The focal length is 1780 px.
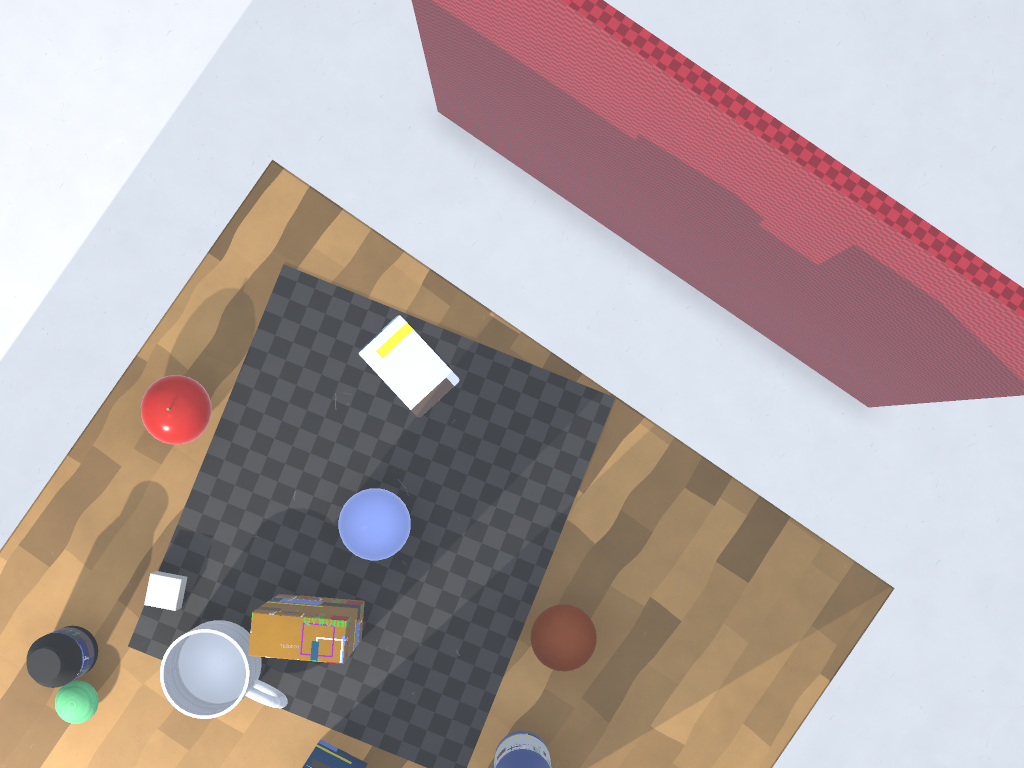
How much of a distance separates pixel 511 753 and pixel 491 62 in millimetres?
754

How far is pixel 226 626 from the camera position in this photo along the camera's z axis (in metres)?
1.650

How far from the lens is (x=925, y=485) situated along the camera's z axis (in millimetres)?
2511

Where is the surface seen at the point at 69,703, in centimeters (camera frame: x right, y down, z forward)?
(-40.8, 29.5, 164.5)

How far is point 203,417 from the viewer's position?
1648 millimetres

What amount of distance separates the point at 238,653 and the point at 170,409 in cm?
24.2

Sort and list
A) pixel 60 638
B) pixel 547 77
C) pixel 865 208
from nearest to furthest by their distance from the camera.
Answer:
pixel 865 208 < pixel 60 638 < pixel 547 77

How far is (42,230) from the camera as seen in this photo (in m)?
2.523

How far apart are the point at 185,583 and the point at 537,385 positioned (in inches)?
14.99

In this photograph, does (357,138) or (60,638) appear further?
(357,138)

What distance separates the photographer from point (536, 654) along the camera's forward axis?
1644 millimetres

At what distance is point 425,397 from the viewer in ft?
5.545

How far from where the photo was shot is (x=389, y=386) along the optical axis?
169.1 cm

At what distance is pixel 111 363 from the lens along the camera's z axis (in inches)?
99.11

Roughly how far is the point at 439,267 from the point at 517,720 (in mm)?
972

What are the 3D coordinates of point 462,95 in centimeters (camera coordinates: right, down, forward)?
(-6.2, -36.4, 225.0)

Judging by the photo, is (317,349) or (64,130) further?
(64,130)

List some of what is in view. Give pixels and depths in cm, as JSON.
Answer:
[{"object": "mug", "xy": [214, 672], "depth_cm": 168.0}, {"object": "bottle", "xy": [62, 656], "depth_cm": 159.5}]
